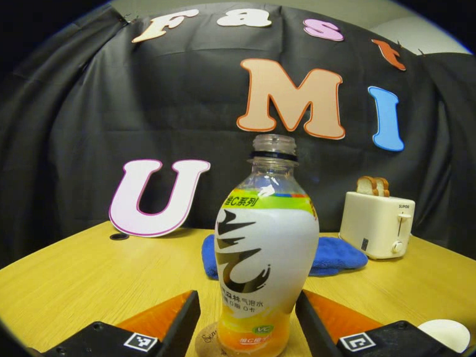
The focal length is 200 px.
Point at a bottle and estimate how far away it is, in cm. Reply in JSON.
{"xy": [267, 254], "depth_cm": 9.0}
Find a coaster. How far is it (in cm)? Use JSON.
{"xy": [218, 356], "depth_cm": 13.4}
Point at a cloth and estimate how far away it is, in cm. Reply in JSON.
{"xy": [333, 257], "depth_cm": 33.7}
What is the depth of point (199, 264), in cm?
35.1
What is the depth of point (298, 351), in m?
0.148
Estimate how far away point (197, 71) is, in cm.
51.0
